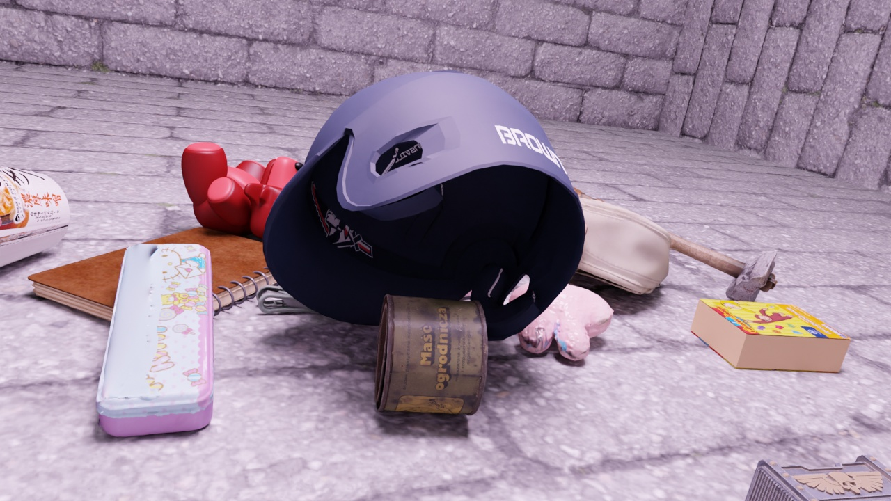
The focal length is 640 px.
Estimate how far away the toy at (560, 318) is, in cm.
65.2
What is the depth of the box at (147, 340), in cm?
50.5
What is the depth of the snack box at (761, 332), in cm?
70.4
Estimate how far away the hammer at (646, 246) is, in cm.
85.5
